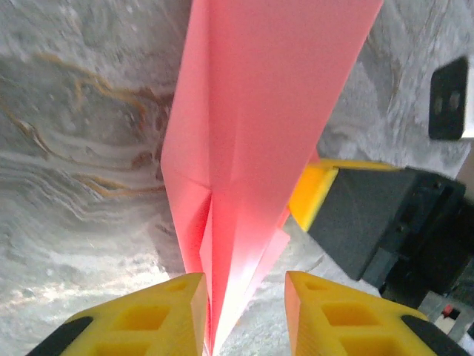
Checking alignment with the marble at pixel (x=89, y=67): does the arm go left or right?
left
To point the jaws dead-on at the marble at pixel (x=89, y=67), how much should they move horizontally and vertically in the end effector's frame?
59 mm left, then 63 mm up.
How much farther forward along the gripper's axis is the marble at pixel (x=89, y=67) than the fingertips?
Roughly 47 mm.
